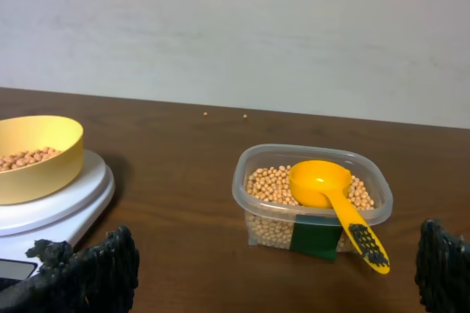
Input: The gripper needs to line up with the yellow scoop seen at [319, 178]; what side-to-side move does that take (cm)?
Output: It's 5.2 cm right.
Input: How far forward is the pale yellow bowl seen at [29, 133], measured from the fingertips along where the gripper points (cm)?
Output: Approx. 23.2 cm.
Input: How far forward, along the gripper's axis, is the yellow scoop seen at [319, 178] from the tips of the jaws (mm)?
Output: 202 mm forward.
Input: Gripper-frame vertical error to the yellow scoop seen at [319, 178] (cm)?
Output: You'd move 8.2 cm down.
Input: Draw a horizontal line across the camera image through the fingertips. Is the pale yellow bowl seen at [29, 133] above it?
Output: Yep.
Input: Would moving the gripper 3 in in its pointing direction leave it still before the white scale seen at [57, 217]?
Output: yep
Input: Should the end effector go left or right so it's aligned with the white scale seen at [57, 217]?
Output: I'm going with left.
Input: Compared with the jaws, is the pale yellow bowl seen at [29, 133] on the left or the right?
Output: Looks like left.
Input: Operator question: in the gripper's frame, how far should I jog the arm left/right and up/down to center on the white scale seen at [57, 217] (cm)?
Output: Shift 21.0 cm left and 9.8 cm down.
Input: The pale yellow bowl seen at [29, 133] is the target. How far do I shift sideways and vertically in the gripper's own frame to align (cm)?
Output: Shift 28.3 cm left and 4.1 cm down.
